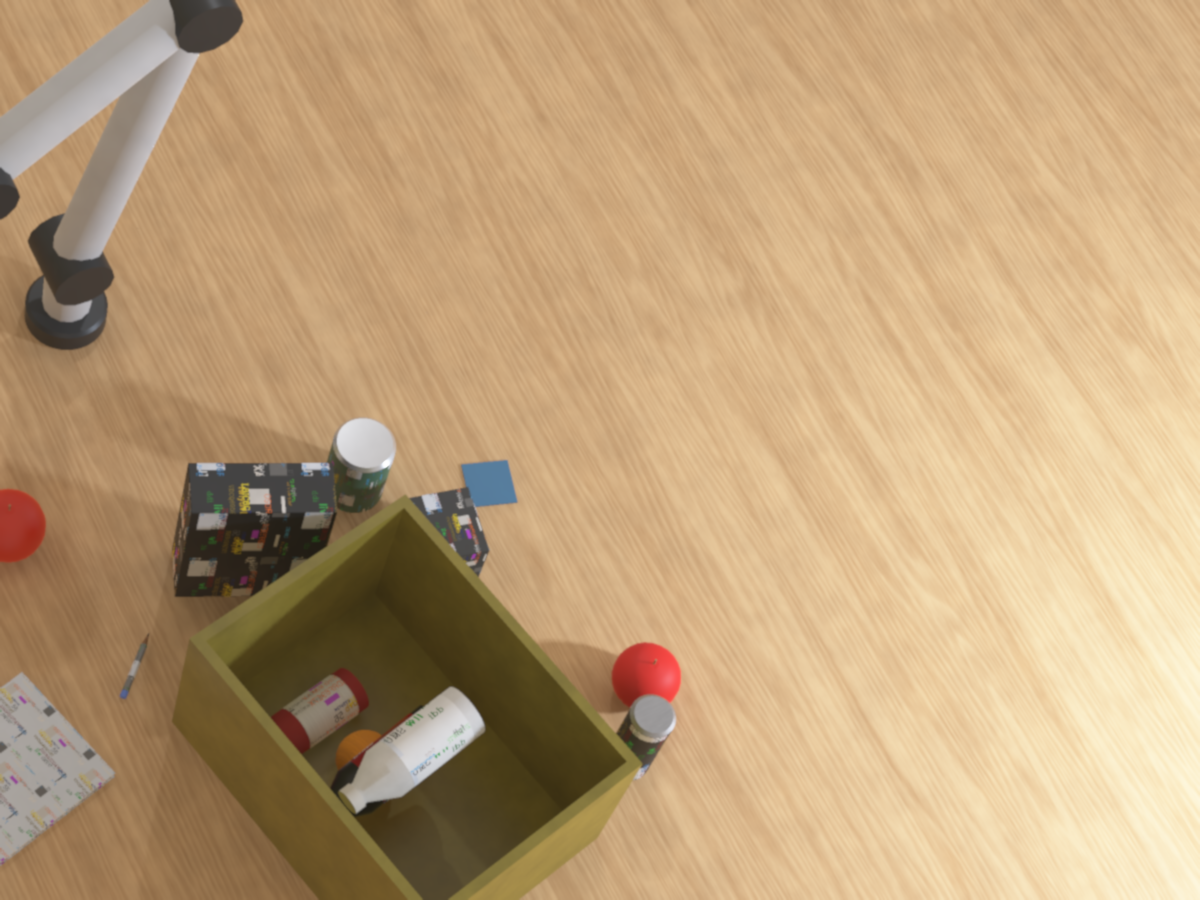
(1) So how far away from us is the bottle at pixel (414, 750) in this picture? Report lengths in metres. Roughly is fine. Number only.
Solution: 2.8
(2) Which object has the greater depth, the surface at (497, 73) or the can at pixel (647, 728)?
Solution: surface at (497, 73)
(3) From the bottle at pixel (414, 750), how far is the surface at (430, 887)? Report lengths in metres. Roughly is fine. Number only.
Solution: 0.2
